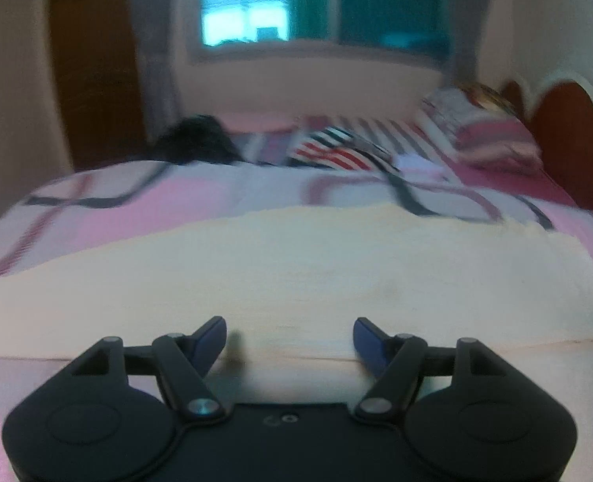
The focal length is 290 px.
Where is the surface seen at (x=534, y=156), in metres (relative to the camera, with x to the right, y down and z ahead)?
(1.118, -0.411, 0.999)

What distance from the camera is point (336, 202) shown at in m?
0.312

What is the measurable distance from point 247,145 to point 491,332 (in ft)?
4.082

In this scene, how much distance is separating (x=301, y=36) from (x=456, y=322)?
1842 mm

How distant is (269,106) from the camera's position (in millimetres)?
1647

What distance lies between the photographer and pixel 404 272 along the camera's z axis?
0.749ft

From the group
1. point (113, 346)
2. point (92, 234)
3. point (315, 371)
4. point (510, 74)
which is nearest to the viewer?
point (113, 346)

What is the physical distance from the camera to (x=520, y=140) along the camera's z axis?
100.2 centimetres

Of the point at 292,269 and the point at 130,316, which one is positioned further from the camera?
the point at 292,269

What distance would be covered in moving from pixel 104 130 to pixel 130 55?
1.849 feet

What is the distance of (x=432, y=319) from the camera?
0.622 ft

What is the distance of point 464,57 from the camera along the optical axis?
4.402 feet

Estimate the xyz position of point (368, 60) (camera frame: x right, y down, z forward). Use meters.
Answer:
(0.436, -1.088, 1.492)

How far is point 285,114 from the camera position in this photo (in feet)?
5.305

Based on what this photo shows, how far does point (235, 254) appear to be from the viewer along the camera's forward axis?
240 mm

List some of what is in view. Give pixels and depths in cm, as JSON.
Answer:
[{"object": "cream cloth", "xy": [298, 269], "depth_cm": 22.7}]

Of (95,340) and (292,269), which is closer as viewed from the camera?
(95,340)

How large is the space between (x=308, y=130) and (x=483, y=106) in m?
0.910
